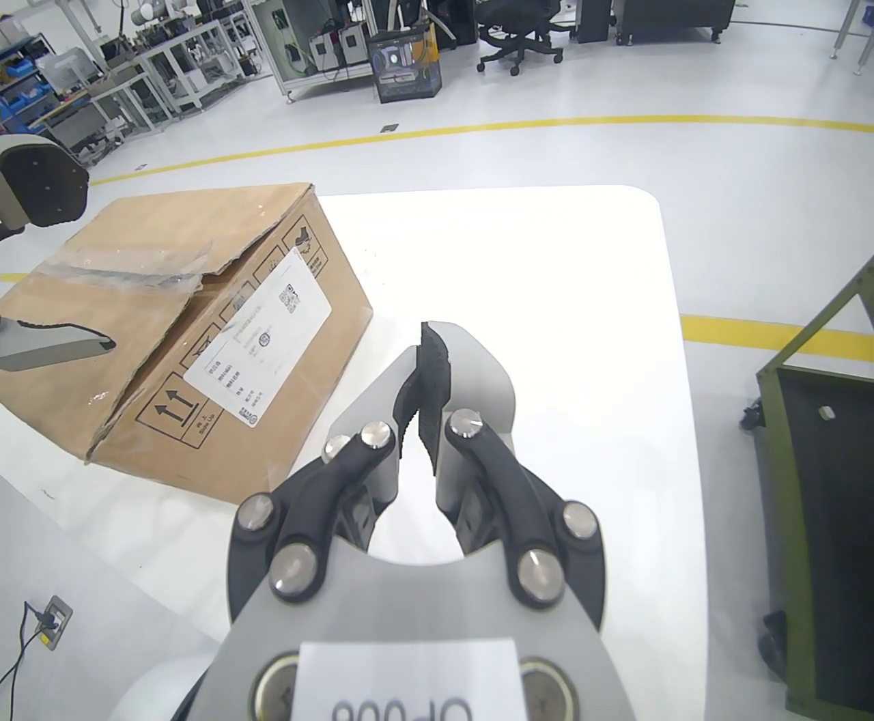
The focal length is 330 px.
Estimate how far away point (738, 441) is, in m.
0.751
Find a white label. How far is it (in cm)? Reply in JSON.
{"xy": [241, 371], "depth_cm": 23.8}
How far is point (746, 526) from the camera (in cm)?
65.4
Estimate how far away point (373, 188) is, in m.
1.757
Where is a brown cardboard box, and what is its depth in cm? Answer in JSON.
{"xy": [156, 274], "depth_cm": 23.7}
